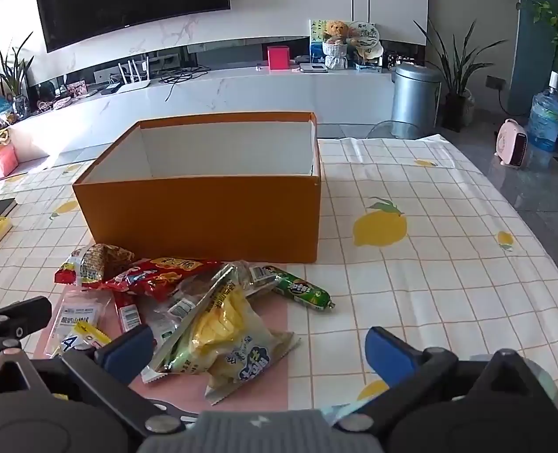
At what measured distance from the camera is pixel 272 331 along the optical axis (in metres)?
0.319

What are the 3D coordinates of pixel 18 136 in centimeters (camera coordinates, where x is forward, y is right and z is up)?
(169.9, -177.9, 66.9)

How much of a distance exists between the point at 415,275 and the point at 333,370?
166 mm

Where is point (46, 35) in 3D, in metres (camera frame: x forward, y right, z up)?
(1.448, -1.447, 1.272)

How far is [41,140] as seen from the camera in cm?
174.8

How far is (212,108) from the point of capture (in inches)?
69.09

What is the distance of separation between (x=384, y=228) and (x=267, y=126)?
0.779ft

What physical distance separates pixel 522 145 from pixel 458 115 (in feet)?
1.653

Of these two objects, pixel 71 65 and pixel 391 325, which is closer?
pixel 391 325

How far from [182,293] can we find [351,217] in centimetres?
26.5

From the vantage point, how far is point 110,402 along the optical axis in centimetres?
5.8

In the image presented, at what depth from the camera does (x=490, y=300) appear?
34.3 centimetres

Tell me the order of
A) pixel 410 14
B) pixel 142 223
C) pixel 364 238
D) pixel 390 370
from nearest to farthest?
1. pixel 390 370
2. pixel 142 223
3. pixel 364 238
4. pixel 410 14

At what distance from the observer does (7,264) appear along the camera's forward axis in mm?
409

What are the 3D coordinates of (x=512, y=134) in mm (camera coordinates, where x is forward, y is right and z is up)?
(1374, 1238, 510)

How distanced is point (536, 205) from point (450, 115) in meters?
0.840

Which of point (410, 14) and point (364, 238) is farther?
point (410, 14)

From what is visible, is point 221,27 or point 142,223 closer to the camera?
point 142,223

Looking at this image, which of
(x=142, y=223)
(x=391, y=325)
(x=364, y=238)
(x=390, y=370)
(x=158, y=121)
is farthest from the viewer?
(x=158, y=121)

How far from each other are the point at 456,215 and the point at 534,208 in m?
1.168

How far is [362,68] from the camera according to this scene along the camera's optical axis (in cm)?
171.8

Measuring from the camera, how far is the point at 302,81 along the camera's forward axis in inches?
66.18

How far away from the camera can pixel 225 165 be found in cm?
55.7
